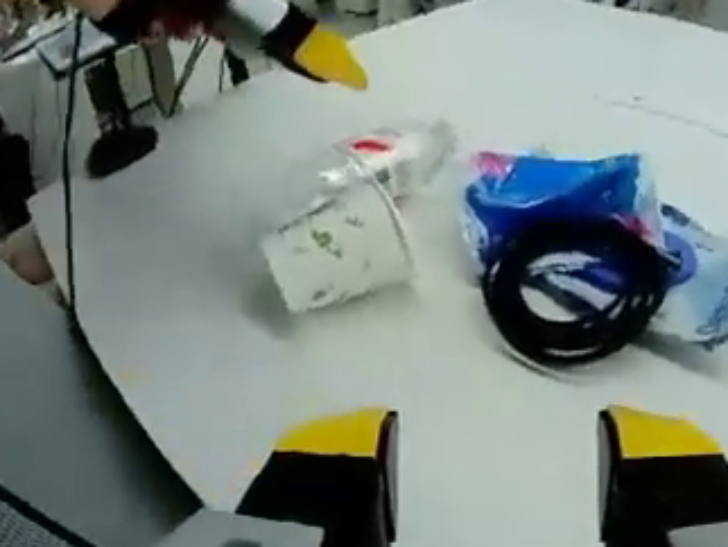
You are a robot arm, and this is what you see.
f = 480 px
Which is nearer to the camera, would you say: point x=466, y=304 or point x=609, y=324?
point x=609, y=324

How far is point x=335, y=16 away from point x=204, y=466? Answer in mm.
4458 mm

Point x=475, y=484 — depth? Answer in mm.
211 mm

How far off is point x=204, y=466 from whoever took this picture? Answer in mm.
238 mm

